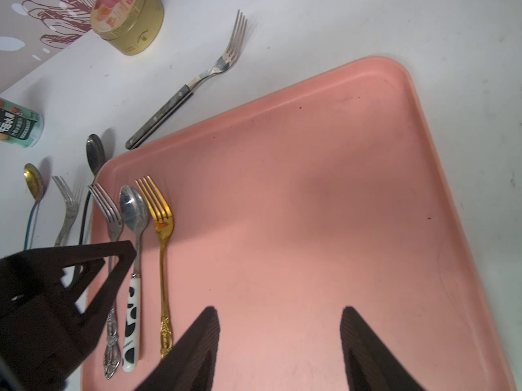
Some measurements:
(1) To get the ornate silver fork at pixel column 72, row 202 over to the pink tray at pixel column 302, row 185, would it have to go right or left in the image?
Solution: right
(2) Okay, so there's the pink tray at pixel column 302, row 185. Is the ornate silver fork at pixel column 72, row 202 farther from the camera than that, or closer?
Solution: farther
